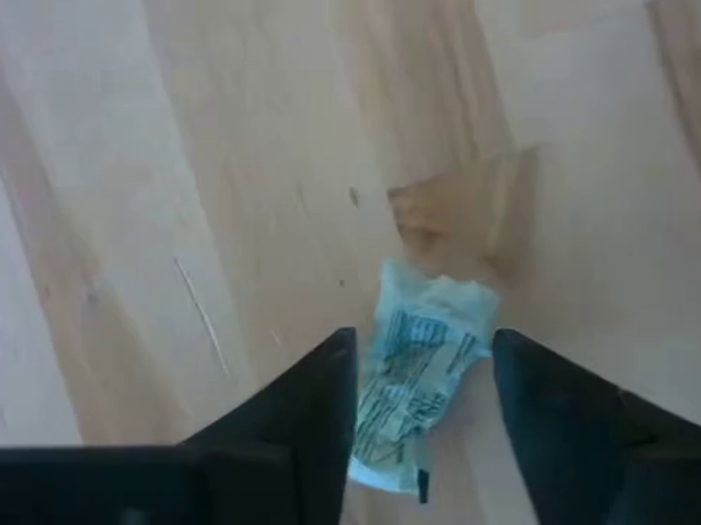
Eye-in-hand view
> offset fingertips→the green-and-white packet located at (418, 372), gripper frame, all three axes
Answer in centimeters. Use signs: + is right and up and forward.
-0.3, -0.2, -0.7
